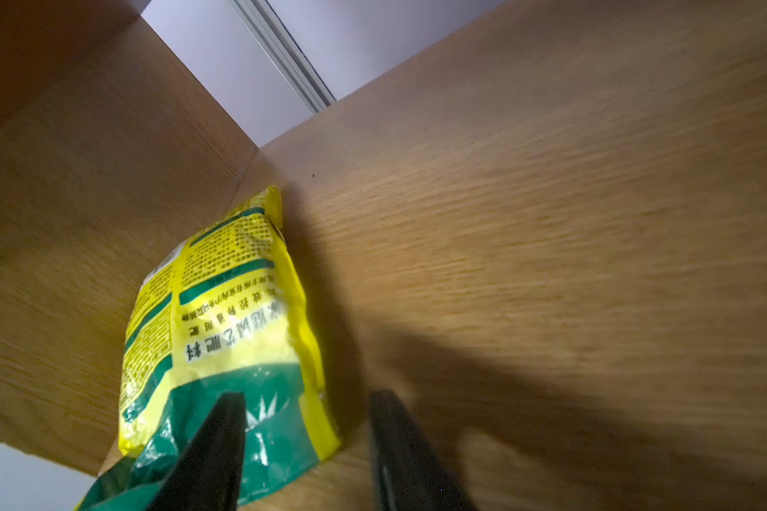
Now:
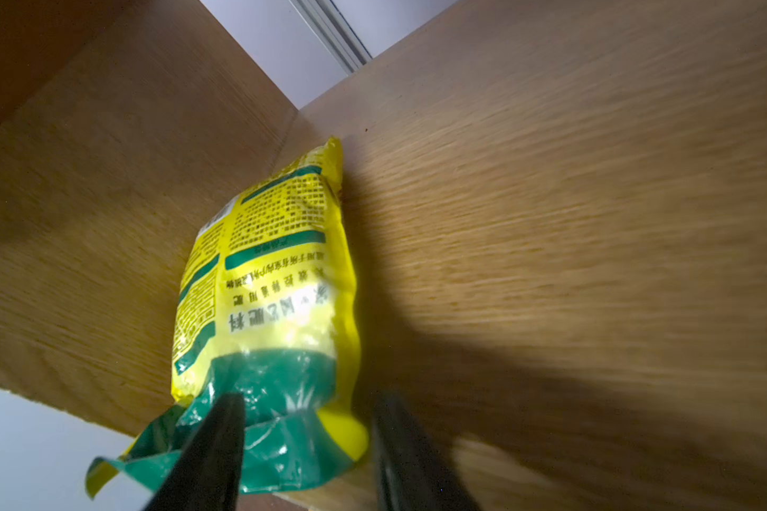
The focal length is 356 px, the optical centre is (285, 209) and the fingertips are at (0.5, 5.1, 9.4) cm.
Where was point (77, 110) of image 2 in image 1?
[37, 146]
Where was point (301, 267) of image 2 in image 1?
[254, 290]
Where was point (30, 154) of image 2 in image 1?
out of view
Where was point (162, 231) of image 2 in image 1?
[116, 264]
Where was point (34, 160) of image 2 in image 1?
out of view
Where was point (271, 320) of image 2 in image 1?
[227, 344]
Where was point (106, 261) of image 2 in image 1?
[57, 292]
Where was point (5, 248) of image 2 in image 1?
out of view
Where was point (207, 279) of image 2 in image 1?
[160, 317]
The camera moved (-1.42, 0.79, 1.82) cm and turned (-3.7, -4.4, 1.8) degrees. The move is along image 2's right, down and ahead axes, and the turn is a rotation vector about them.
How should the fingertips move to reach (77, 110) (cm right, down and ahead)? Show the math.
Same point in image 1: (37, 146)
Lens distortion: small, but non-square pixels can throw off triangulation
Estimated depth: about 20.0 cm
Right of the camera: about -11.8 cm
Down from the camera: about -5.2 cm
From the fingertips = (right, down, depth) - fingertips = (-11.8, -5.2, 20.0) - (0.5, 5.1, 9.4) = (-12.3, -10.3, 10.6) cm
Would closing now pinch that exact spot? no
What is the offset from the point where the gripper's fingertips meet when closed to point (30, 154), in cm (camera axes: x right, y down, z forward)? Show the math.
Same point in image 1: out of view, so can't triangulate
Estimated depth: about 17.8 cm
Right of the camera: about -12.9 cm
Down from the camera: about -2.6 cm
From the fingertips = (right, down, depth) - fingertips = (-12.9, -2.6, 17.8) - (0.5, 5.1, 9.4) = (-13.4, -7.7, 8.4) cm
Would closing now pinch that exact spot? no
